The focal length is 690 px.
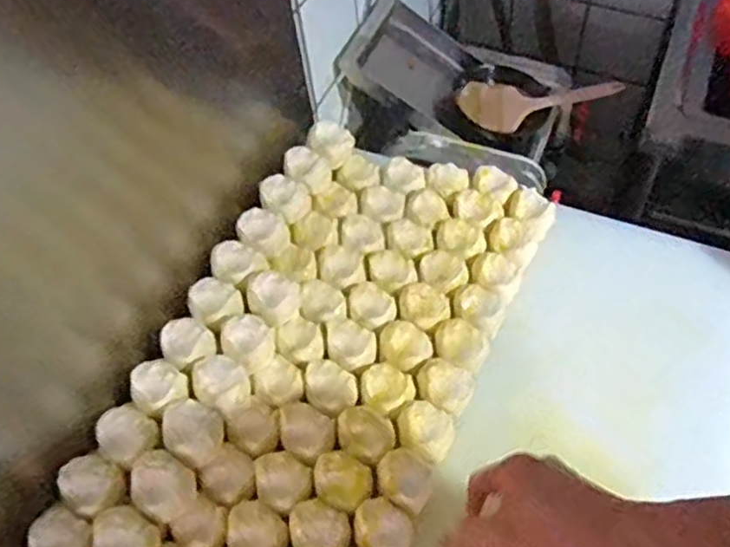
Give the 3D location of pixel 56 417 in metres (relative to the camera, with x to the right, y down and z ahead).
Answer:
(-0.290, 0.138, 0.685)

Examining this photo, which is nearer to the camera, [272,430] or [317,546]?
[317,546]

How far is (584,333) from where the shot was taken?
78.5cm

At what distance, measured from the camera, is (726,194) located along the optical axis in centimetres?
111.2

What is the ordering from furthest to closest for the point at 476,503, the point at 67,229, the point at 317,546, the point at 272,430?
the point at 67,229
the point at 272,430
the point at 317,546
the point at 476,503

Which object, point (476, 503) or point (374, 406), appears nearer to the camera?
point (476, 503)

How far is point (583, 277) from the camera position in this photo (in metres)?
0.818

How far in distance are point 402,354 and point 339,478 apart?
150mm

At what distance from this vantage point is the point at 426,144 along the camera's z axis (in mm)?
993

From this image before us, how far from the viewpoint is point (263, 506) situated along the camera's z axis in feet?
2.089

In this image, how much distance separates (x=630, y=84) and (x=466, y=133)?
57.3cm

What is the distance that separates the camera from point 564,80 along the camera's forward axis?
1061mm

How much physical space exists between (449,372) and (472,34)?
88.6 centimetres

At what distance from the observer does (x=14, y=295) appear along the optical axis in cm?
85.9

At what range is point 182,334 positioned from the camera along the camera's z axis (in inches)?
28.39

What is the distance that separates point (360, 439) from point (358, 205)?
12.01 inches

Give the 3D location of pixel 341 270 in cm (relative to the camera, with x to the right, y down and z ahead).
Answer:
(-2.4, -0.3, 79.5)

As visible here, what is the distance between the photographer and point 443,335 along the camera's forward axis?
0.723m

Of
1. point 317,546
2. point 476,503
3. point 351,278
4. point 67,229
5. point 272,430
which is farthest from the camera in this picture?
point 67,229

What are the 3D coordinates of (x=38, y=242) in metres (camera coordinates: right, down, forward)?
(-0.392, -0.036, 0.886)

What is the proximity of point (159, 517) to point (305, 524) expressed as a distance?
12.8 cm

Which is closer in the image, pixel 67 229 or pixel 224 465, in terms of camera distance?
pixel 224 465

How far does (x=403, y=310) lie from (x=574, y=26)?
871 mm
